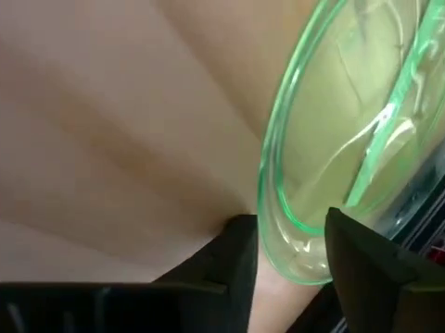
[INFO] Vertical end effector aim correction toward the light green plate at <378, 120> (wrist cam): up
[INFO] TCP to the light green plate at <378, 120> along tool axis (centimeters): 3.6
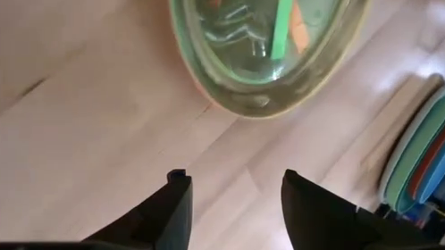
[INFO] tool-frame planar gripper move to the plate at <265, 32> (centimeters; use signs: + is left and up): [-1.7, 5.1]
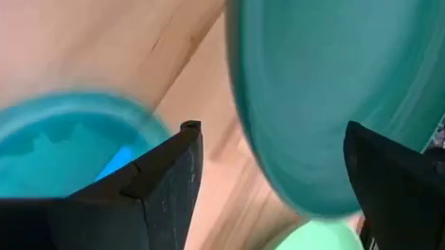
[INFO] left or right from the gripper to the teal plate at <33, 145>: left
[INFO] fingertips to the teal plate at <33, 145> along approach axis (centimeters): 6.8
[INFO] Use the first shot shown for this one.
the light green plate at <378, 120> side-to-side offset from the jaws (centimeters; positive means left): -3.9
